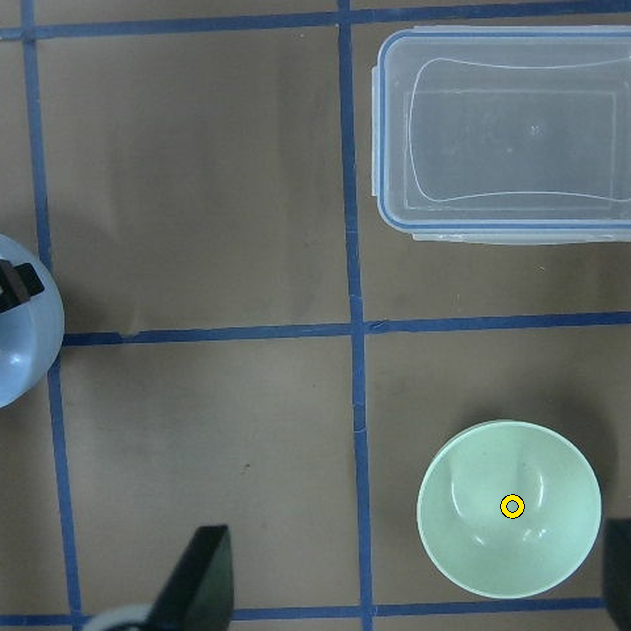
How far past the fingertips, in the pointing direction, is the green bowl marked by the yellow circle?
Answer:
~32.5 centimeters
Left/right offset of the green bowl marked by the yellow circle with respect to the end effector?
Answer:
right 10.4 centimeters
